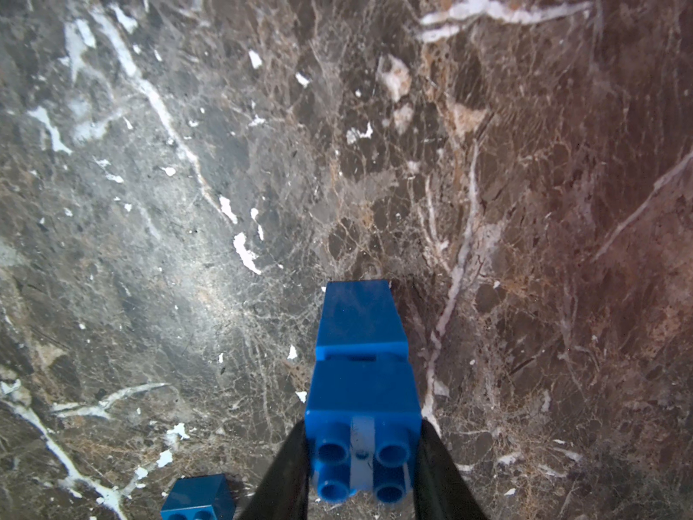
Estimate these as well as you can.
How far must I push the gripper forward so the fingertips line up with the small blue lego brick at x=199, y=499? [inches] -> ~1.4 in
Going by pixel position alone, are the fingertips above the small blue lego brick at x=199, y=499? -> yes
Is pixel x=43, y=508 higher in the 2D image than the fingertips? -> no
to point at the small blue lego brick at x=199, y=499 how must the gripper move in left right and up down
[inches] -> 3.9 in left, 4.3 in down
